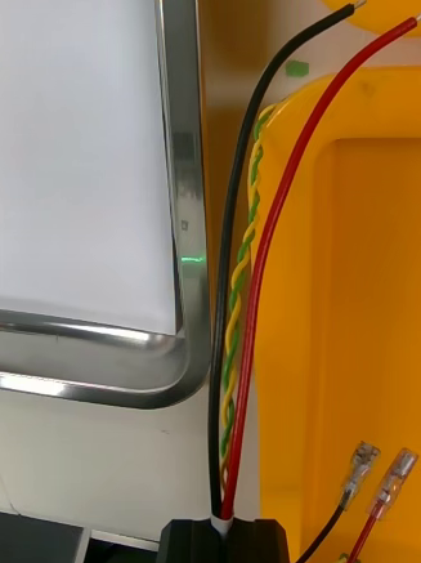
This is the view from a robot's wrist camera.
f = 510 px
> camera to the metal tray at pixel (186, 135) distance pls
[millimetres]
164
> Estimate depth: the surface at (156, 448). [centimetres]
28.7
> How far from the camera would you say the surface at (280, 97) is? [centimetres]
18.3
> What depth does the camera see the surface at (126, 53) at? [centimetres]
18.5
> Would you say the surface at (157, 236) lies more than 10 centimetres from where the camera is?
yes
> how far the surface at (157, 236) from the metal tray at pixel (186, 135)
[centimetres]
6.1
